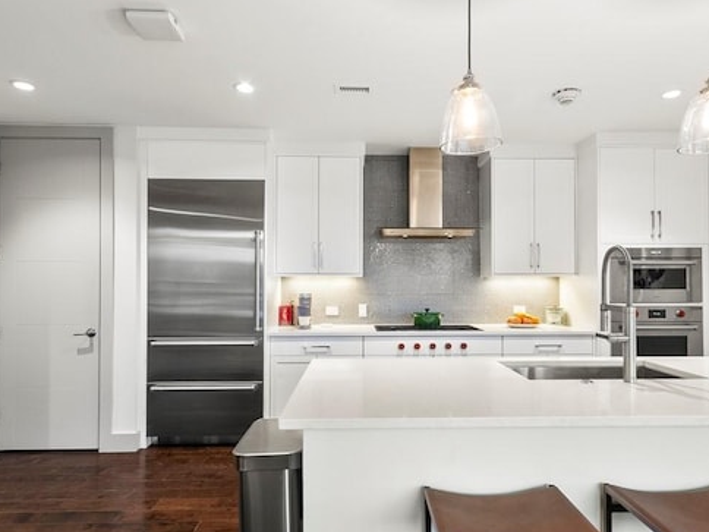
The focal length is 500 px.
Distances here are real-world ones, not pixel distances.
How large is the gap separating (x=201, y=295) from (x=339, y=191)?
4.59 ft

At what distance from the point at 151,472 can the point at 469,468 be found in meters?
2.69

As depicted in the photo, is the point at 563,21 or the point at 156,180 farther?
the point at 156,180

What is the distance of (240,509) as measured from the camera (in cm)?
171

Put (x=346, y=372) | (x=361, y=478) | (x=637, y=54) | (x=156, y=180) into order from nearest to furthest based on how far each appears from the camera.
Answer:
(x=361, y=478), (x=346, y=372), (x=637, y=54), (x=156, y=180)

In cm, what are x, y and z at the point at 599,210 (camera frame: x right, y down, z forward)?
(197, -45, 387)

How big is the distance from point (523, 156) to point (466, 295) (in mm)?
1360

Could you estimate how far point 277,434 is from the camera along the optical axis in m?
1.88

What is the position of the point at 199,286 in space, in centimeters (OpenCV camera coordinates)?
(-119, 16, 395)

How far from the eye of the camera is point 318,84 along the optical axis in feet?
10.1

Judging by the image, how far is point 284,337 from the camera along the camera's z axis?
157 inches

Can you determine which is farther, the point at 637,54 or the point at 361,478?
the point at 637,54

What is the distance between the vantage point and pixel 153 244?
13.1ft

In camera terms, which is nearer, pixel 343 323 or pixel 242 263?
pixel 242 263

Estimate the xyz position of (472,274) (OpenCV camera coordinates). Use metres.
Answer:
(1.12, 0.08, 4.67)

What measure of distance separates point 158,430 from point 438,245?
2.83 m

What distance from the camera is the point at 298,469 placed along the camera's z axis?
170cm

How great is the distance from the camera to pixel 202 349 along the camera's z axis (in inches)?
155

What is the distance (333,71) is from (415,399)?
2012 mm

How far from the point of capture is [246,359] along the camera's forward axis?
155 inches

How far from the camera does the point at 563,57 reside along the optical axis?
262 cm

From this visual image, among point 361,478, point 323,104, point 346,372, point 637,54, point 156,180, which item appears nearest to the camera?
point 361,478

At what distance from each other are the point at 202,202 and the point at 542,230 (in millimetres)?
2833
